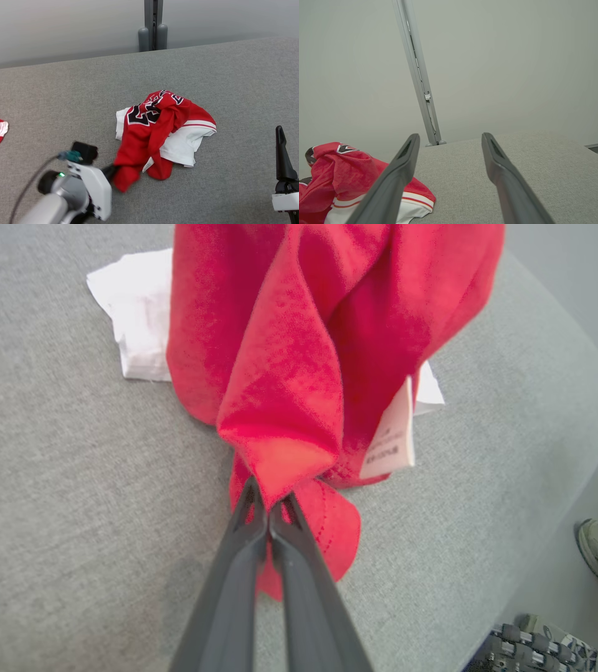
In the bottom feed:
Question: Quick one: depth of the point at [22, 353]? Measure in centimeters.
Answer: About 13.8cm

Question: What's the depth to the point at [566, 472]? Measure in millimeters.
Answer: About 264mm

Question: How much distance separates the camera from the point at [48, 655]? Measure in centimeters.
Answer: About 9.8cm

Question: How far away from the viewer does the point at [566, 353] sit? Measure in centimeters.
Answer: About 34.5cm

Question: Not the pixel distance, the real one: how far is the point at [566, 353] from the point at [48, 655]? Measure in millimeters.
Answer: About 487mm

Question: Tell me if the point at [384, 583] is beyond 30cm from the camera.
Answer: No

